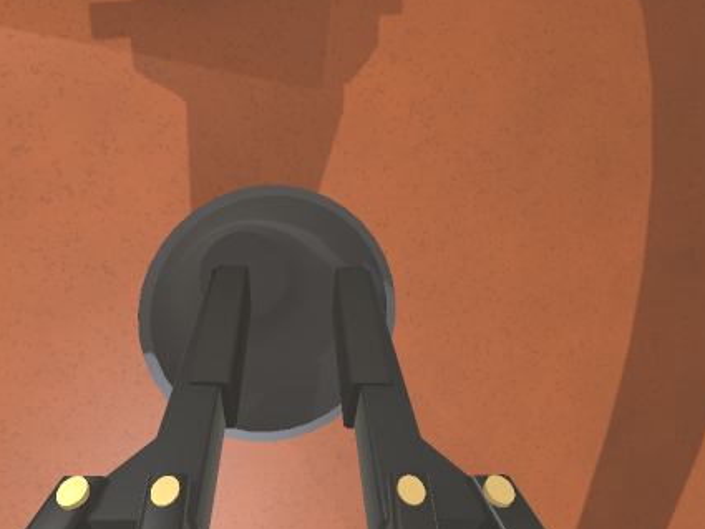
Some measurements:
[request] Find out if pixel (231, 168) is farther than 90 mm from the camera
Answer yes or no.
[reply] yes
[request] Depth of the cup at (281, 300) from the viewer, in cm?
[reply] Roughly 21 cm from the viewpoint.
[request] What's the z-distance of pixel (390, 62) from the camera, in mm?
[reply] That's 225 mm.
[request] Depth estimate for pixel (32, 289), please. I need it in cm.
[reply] 17 cm from the camera.
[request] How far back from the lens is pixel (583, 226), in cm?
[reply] That's 29 cm.
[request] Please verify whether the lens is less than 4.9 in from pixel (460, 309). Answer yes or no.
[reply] no
